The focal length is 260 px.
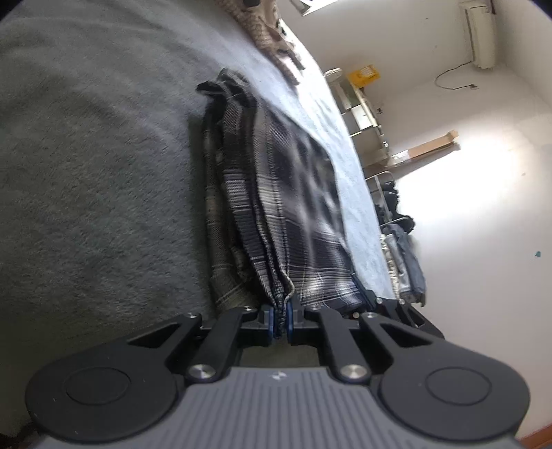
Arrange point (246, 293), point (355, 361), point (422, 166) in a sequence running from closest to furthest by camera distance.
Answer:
point (355, 361) < point (246, 293) < point (422, 166)

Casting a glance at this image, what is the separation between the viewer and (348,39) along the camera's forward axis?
172.8 centimetres

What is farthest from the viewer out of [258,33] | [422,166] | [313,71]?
[422,166]

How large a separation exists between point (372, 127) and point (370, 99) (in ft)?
2.40

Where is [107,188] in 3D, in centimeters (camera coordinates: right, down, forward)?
(-8.1, -2.3, 10.2)

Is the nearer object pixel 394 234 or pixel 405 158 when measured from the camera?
pixel 394 234

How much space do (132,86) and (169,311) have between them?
5.59 inches

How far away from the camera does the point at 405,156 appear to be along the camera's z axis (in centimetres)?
187.5

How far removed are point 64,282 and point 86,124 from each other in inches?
3.16

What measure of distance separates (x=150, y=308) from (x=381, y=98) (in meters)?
2.81

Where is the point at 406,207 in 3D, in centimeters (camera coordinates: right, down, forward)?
(101.0, -23.3, 183.6)

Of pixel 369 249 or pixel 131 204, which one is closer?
pixel 131 204

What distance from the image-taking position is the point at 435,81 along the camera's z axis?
1.93 m

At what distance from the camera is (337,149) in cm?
66.1

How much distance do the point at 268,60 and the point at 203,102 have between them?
13.38 inches

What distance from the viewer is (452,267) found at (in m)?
1.53

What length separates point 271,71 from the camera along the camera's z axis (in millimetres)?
417

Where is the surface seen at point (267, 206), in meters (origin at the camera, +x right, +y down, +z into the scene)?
(-0.006, -0.018, 0.153)

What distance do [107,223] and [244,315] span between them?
0.244ft

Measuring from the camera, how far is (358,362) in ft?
0.21

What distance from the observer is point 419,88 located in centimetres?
201.3

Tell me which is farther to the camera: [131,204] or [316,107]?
[316,107]

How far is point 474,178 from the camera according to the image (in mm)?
1564
